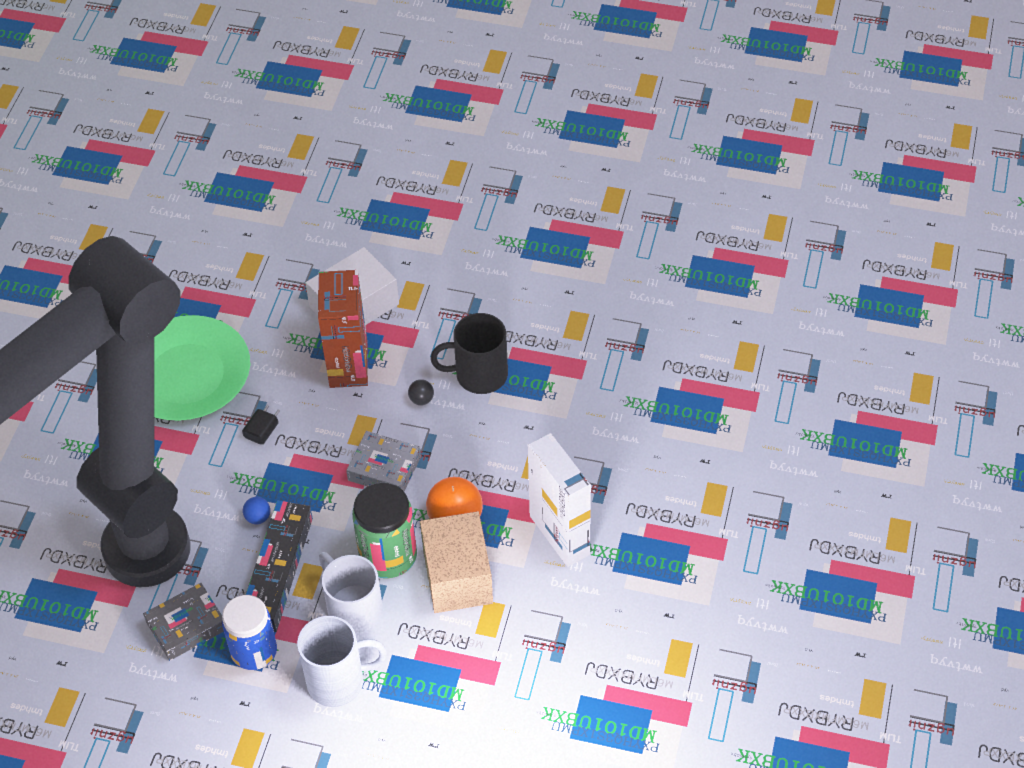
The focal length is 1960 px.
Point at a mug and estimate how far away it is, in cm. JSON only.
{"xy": [334, 660], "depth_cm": 268.6}
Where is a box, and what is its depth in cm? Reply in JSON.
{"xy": [184, 621], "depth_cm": 270.1}
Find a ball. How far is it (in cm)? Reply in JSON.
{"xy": [421, 392], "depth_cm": 291.4}
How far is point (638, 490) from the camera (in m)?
2.844
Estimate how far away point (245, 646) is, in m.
2.625
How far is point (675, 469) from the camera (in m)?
2.864
